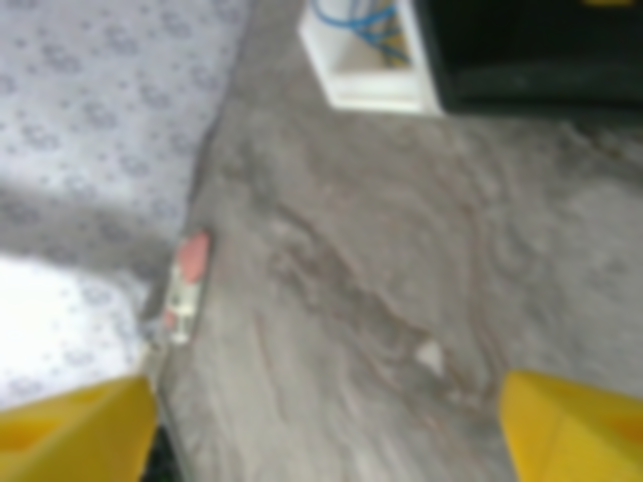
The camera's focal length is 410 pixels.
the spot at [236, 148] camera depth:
56.9 cm
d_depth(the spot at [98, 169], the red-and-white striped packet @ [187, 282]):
9.4 cm
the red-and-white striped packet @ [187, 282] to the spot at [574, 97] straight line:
48.4 cm
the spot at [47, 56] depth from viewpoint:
56.4 cm
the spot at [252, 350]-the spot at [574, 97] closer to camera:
The spot at [574, 97]
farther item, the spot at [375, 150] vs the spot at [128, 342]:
The spot at [128, 342]
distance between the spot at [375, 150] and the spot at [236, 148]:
30.0 cm
